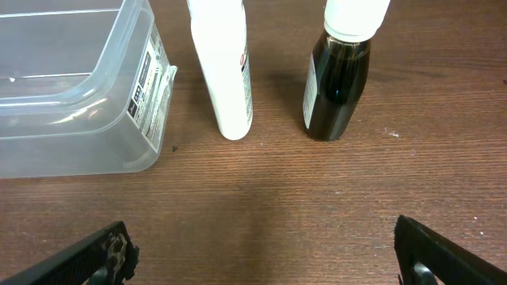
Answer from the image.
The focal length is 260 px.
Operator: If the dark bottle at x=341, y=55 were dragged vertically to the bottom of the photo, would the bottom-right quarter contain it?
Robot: Yes.
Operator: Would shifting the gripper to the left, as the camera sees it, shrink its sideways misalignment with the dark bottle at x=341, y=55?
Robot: No.
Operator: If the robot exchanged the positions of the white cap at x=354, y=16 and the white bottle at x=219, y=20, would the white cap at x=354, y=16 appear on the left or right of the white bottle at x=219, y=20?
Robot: Left.
